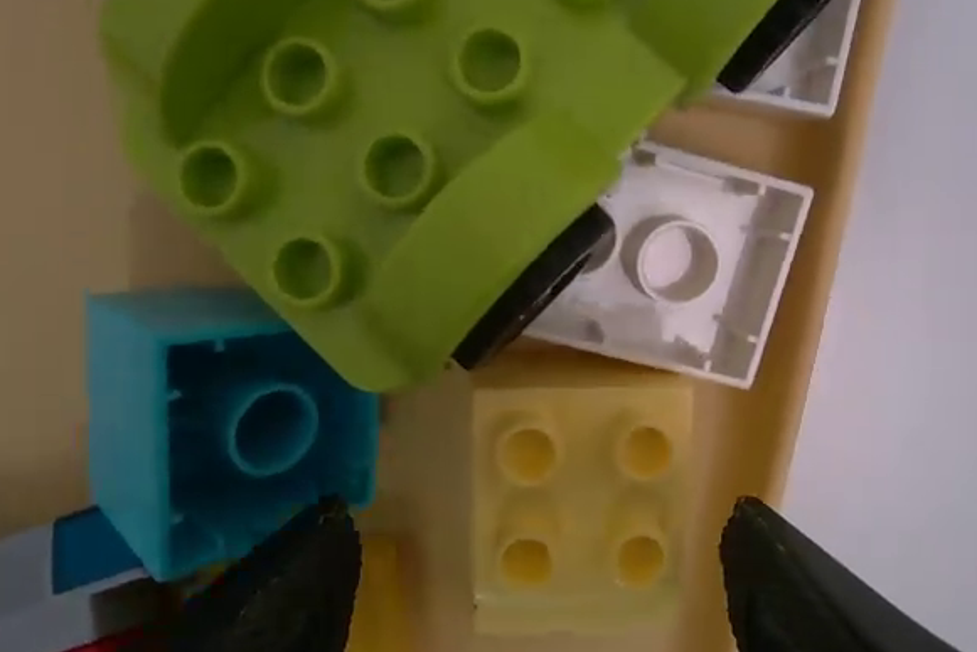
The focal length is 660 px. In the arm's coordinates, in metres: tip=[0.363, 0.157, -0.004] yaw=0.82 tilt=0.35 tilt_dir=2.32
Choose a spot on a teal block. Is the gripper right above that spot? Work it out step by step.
Teal block: at (233, 423)
Spot straight below the gripper: (538, 533)
Error right in the picture ≈ -0.040 m
Error up in the picture ≈ 0.018 m
Picture right, in the arm's axes = (cos(yaw), sin(yaw)) = (cos(0.82), sin(0.82)) = (0.682, 0.731)
Picture up, in the arm's axes = (-sin(yaw), cos(yaw)) = (-0.731, 0.682)
Move = error right × picture right + error up × picture up = -0.040 × (0.682, 0.731) + 0.018 × (-0.731, 0.682) = (-0.040, -0.017) m
Target = tip + move = (0.363, 0.157) + (-0.040, -0.017) = (0.323, 0.140) m
Distance to move = √((-0.040)² + (-0.017)²) = 0.043 m
Lined up (within 0.02 m)? 0.043 ≥ 0.02, so no
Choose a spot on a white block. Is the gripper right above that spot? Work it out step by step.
White block: at (681, 261)
Spot straight below the gripper: (538, 533)
Error right in the picture ≈ 0.023 m
Error up in the picture ≈ 0.038 m
Picture right, in the arm's axes = (cos(yaw), sin(yaw)) = (cos(0.82), sin(0.82)) = (0.682, 0.731)
Picture up, in the arm's axes = (-sin(yaw), cos(yaw)) = (-0.731, 0.682)
Move = error right × picture right + error up × picture up = 0.023 × (0.682, 0.731) + 0.038 × (-0.731, 0.682) = (-0.012, 0.043) m
Target = tip + move = (0.363, 0.157) + (-0.012, 0.043) = (0.351, 0.200) m
Distance to move = √((-0.012)² + 0.043²) = 0.045 m
Lined up (within 0.02 m)? 0.045 ≥ 0.02, so no
